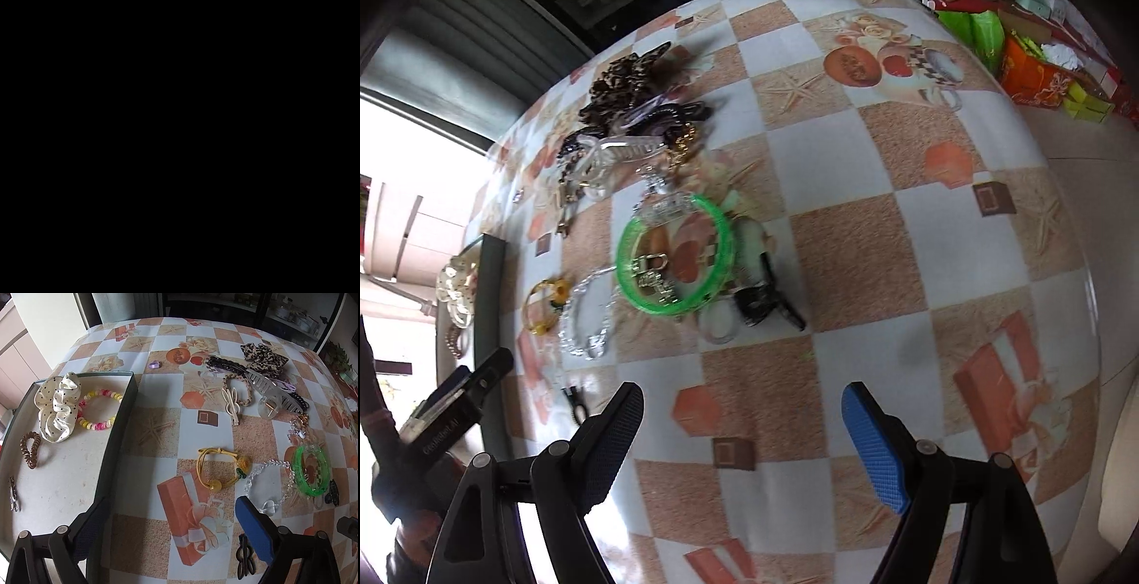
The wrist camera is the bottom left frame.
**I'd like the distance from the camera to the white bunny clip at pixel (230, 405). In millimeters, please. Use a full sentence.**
In camera coordinates, the white bunny clip at pixel (230, 405) has a depth of 193 millimeters.

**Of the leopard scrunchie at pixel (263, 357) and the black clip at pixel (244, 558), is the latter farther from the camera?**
no

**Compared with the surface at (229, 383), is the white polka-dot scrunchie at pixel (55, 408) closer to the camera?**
yes

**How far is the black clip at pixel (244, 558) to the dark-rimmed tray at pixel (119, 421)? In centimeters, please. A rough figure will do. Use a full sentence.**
From the black clip at pixel (244, 558) to the dark-rimmed tray at pixel (119, 421) it is 20 centimeters.

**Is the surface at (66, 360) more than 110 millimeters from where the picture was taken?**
yes

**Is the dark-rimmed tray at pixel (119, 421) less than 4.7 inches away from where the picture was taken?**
no

